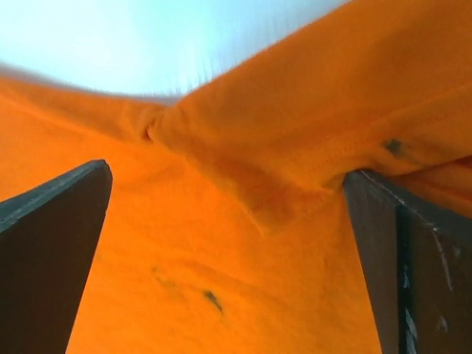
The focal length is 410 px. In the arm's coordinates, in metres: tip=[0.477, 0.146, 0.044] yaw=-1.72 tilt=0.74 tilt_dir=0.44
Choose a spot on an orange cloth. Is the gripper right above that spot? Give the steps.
Orange cloth: pixel (466, 83)
Going straight down, the gripper lands at: (251, 154)
Error right in the picture ≈ 0.073 m
Error up in the picture ≈ 0.034 m
Picture right, in the arm's axes = (cos(yaw), sin(yaw)) = (cos(-1.72), sin(-1.72)) = (-0.149, -0.989)
Picture up, in the arm's axes = (-sin(yaw), cos(yaw)) = (0.989, -0.149)
Move = error right × picture right + error up × picture up = 0.073 × (-0.149, -0.989) + 0.034 × (0.989, -0.149) = (0.023, -0.077) m
New position = tip + move = (0.477, 0.146) + (0.023, -0.077) = (0.500, 0.069) m
Distance to move = √(0.023² + (-0.077)²) = 0.080 m
Lined up (within 0.02 m)? 0.080 ≥ 0.02, so no
